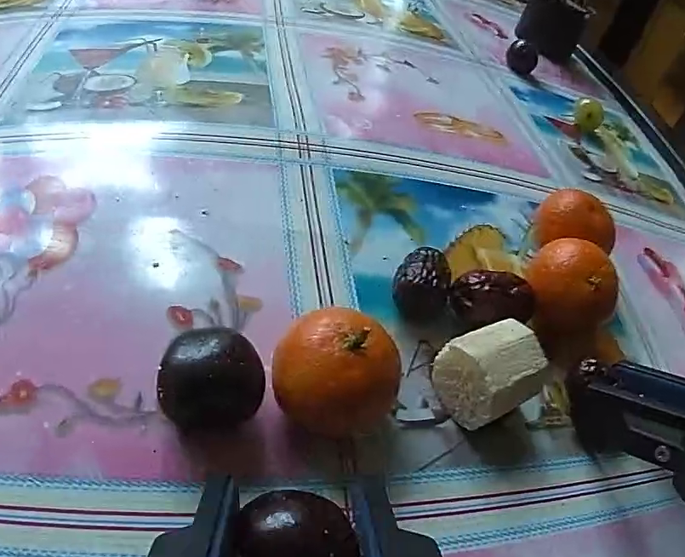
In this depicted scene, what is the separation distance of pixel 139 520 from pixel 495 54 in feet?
1.301

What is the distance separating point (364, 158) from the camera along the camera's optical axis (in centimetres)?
22.7

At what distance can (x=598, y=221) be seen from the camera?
0.195 metres

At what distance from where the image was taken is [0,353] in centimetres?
12.6

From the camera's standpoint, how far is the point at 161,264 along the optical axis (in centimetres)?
16.1

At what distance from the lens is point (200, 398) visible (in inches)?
4.70

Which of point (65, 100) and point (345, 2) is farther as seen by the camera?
point (345, 2)

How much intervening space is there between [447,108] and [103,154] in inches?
7.33

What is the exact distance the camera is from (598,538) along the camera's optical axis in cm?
13.9

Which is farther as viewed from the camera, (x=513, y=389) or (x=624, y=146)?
(x=624, y=146)

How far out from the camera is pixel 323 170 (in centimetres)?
21.3

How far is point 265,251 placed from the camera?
17.6 cm

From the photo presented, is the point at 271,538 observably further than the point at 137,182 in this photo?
No

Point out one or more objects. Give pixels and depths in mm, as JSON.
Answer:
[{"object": "orange", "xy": [336, 371], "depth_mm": 125}, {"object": "table", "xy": [132, 222], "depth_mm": 169}, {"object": "dark plum", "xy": [298, 546], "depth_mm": 97}]

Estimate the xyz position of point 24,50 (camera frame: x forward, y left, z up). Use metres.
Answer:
(0.235, 0.172, 0.135)

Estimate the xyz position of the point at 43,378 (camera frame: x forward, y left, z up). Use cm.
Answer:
(12.6, 8.2, -2.6)

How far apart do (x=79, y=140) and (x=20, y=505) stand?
14.7 centimetres

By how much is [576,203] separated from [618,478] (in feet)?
0.351
